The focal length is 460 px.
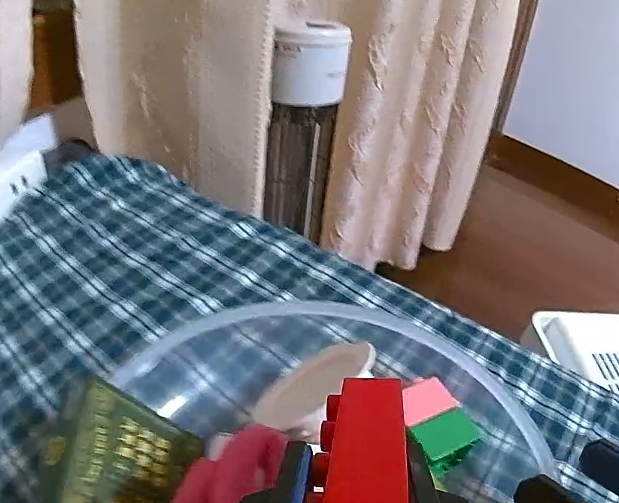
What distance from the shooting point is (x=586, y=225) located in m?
1.989

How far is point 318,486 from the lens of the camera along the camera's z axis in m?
0.105

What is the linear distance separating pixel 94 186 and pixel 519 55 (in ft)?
7.326

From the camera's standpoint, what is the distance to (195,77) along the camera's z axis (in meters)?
0.479

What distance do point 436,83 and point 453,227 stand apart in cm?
56.0

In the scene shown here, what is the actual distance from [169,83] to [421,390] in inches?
17.37

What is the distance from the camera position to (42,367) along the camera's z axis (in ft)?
0.795

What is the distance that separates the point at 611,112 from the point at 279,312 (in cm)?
238.5

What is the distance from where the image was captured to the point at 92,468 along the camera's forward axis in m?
0.138

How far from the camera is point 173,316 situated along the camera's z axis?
280mm

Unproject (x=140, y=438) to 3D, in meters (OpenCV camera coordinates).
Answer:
(-0.069, 0.071, 0.164)

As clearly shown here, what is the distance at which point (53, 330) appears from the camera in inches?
10.48

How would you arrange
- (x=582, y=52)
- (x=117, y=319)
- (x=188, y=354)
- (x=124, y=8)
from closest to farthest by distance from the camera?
(x=188, y=354) < (x=117, y=319) < (x=124, y=8) < (x=582, y=52)

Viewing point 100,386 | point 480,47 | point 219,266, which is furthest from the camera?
point 480,47

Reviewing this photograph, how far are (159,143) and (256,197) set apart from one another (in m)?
0.141

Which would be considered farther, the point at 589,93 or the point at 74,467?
the point at 589,93

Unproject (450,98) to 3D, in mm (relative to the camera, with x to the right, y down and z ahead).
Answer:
(344, -399, 1100)

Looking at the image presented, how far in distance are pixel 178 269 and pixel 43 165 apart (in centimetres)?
25.5

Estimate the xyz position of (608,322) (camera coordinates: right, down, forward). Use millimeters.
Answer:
(382, 77, 503)

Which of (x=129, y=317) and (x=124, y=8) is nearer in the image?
(x=129, y=317)

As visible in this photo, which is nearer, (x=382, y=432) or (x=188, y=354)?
(x=382, y=432)

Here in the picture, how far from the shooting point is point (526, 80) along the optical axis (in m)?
2.122

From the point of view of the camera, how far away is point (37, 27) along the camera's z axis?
398 millimetres
